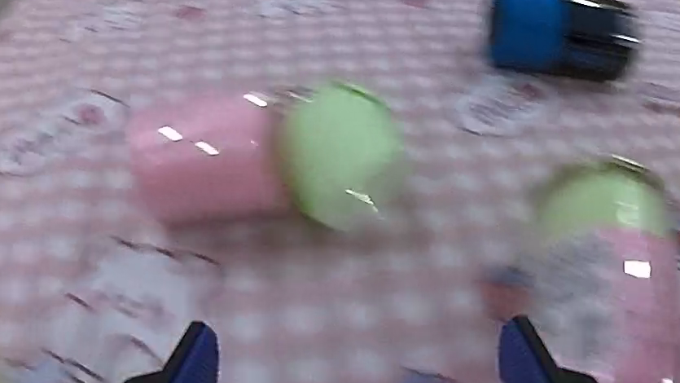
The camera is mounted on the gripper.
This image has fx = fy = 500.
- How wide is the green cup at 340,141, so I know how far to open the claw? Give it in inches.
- 2.2 inches
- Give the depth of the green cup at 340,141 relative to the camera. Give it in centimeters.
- 21.3 centimeters
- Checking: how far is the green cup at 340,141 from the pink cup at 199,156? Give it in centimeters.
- 6.0 centimeters
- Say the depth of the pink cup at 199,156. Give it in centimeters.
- 20.6 centimeters
